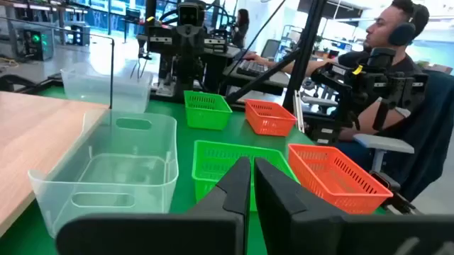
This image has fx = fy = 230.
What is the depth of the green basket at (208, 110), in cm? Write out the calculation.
True span ≈ 11.0 cm
Edges: (186, 108), (231, 112)
Span in the image = √((231 − 186)² + (112 − 108)²) = 45 px
Depth = focal length × true span / span in the image = 230 × 11.0 / 45 = 56.2 cm
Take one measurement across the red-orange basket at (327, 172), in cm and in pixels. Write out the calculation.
True span ≈ 17.5 cm
Edges: (291, 144), (374, 210)
Span in the image = √((374 − 291)² + (210 − 144)²) = 106 px
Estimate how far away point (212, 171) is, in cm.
39.7
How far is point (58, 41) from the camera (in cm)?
420.7
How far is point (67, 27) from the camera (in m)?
4.228
